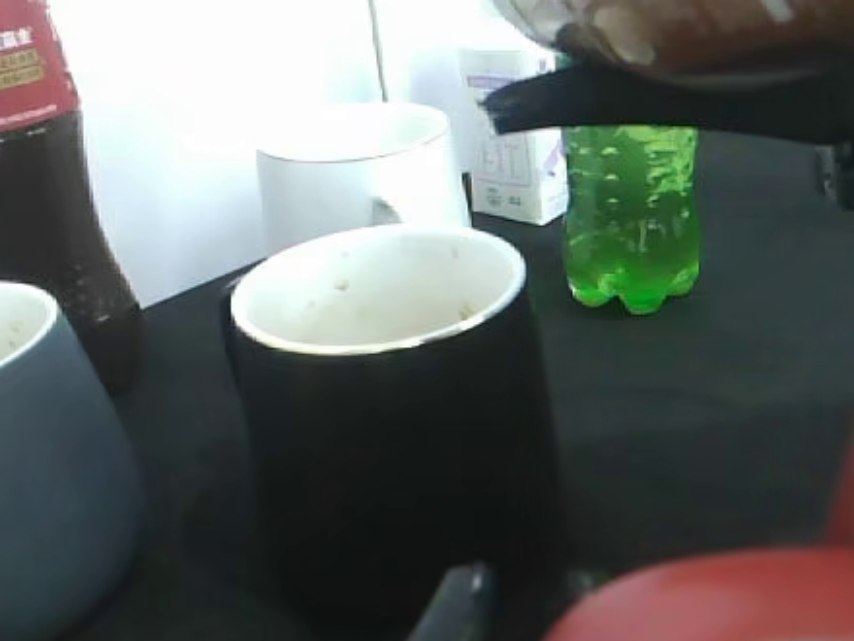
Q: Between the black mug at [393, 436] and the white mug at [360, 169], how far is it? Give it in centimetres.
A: 16.1 centimetres
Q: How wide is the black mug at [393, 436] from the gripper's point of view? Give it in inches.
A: 3.1 inches
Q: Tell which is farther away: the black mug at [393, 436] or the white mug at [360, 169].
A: the white mug
